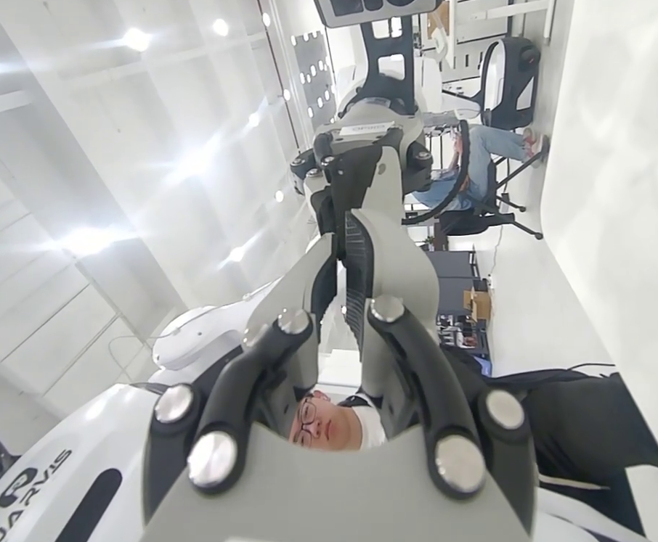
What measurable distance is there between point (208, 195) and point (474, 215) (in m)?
3.64

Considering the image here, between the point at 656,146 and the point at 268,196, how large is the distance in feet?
18.76

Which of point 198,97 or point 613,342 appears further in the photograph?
point 198,97

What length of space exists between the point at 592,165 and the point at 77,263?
4497 millimetres

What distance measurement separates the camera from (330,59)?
18.623ft

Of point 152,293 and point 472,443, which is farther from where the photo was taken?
point 152,293

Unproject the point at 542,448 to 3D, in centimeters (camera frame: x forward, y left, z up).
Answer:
(74.0, -46.4, -37.6)

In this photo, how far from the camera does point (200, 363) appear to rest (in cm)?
54.8

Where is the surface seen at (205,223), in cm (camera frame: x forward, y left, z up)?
(465.5, 177.3, 72.0)

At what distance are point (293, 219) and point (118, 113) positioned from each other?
3283 millimetres

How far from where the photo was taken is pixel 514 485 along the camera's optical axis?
62mm

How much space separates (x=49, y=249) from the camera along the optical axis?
3.46 m

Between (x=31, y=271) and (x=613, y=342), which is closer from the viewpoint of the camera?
(x=613, y=342)

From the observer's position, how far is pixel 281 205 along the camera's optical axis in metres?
6.00

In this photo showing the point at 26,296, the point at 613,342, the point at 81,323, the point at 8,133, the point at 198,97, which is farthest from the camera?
the point at 198,97

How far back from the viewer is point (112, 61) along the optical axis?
3.52 m

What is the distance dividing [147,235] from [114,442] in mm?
4076

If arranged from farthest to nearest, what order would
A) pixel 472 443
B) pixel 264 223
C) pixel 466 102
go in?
pixel 264 223, pixel 466 102, pixel 472 443

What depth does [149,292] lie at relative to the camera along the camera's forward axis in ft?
14.40

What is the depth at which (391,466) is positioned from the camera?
6.4 cm

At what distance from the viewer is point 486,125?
244.7cm

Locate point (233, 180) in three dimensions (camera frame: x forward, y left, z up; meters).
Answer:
(4.961, 1.485, 1.458)

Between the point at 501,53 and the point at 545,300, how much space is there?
1826mm
